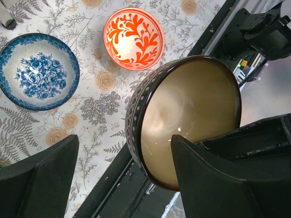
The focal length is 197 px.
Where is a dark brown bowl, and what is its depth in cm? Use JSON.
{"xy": [190, 114], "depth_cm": 20.1}
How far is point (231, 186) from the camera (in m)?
0.063
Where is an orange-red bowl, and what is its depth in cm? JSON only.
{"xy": [134, 37], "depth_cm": 39.6}
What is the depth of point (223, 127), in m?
0.188
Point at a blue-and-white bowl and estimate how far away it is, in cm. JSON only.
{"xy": [37, 70], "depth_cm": 34.1}
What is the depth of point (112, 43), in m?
0.377
